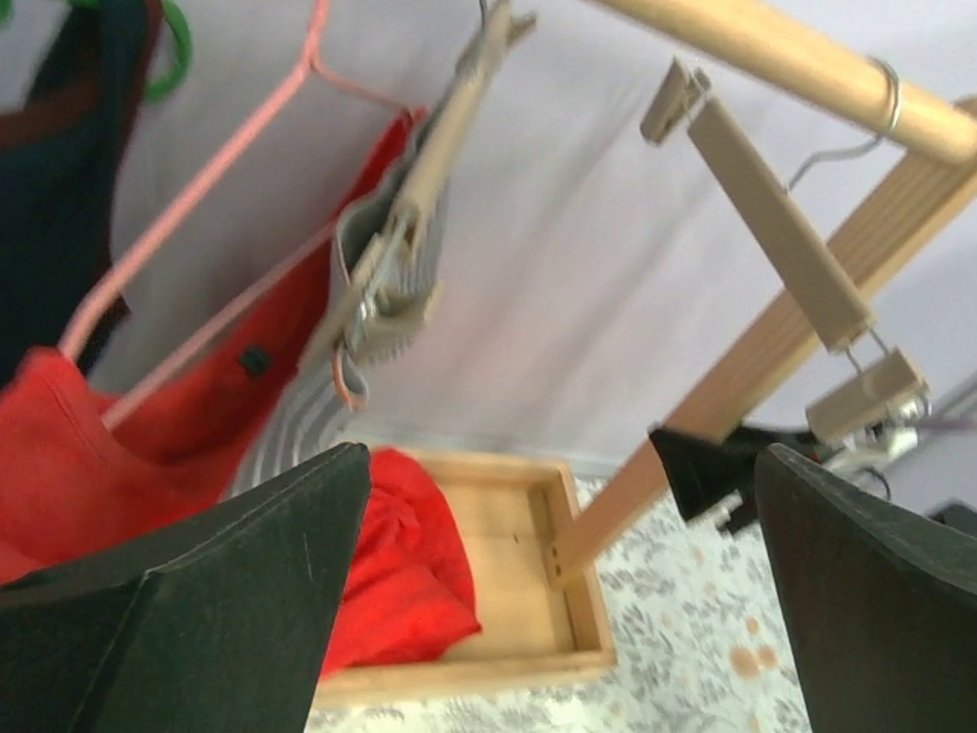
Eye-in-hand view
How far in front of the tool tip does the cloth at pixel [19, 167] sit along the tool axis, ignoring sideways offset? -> 19.9 cm
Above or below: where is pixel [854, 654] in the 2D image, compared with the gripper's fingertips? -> below
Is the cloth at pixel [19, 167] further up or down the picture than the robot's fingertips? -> up
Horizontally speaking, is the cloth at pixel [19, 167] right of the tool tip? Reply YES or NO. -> NO
